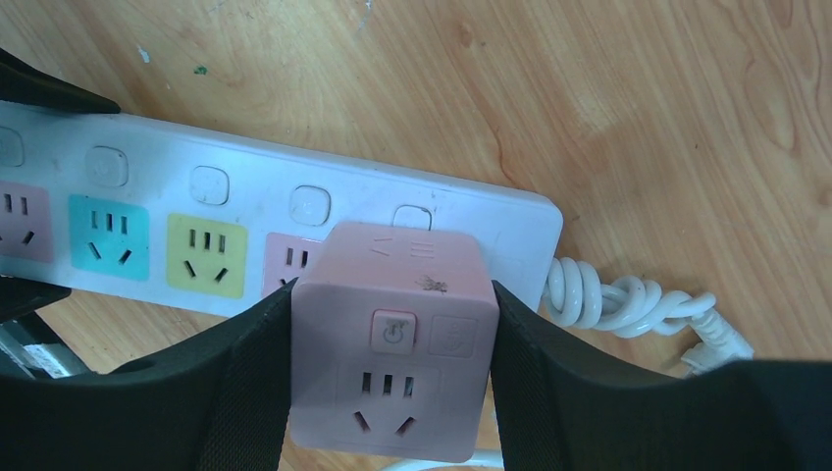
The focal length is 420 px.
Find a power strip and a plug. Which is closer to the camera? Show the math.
Power strip: at (163, 213), depth ≈ 17.2 cm
Plug: at (396, 311), depth ≈ 11.7 cm
Comparison: 11.7 < 17.2
Answer: plug
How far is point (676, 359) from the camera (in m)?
0.22
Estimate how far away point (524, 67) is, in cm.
18.1
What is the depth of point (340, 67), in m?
0.18
